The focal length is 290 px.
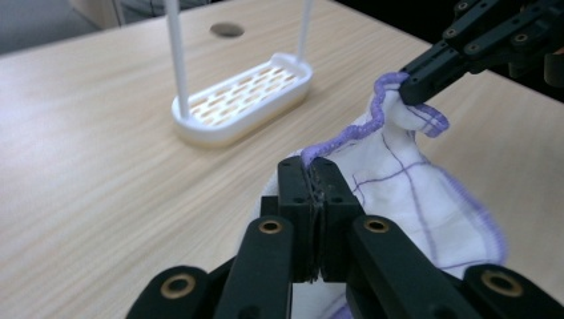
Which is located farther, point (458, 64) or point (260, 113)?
point (260, 113)

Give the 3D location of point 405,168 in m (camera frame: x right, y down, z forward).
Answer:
(0.092, 0.006, 0.215)

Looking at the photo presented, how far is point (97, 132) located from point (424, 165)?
0.279 metres

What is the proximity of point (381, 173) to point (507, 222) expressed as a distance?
138mm

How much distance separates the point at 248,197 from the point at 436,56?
16.9 cm

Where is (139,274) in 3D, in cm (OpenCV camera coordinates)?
(-9.2, 7.4, 18.5)

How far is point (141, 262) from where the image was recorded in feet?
0.622

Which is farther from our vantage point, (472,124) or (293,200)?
(472,124)

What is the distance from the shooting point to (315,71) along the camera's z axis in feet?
1.235

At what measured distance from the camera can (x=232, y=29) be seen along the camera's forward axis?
0.423 meters

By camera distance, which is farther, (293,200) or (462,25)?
(462,25)

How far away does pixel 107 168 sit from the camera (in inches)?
9.25

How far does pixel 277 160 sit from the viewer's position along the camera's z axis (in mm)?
266

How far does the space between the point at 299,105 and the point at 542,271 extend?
0.256m

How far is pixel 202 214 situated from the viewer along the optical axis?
0.219 meters

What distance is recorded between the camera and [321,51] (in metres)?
0.414

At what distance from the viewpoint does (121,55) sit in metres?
0.345

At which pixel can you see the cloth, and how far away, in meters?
(413, 193), 0.212 meters
